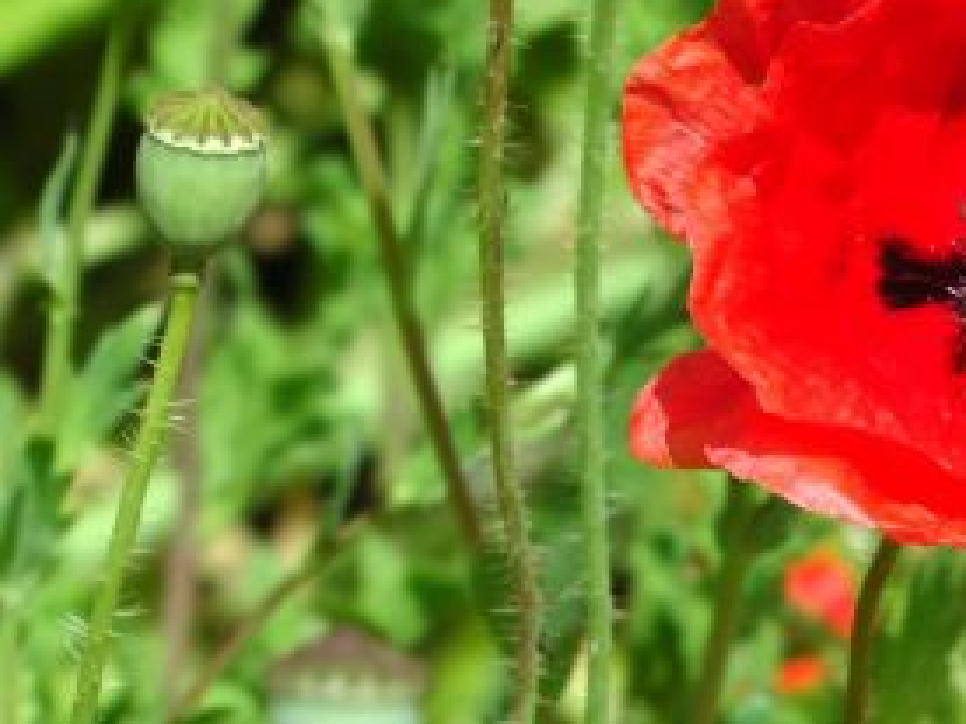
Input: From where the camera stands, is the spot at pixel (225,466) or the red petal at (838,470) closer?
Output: The red petal at (838,470)
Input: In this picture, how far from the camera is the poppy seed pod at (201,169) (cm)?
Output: 54.5 centimeters
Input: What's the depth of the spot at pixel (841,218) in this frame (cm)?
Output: 59.2 centimeters
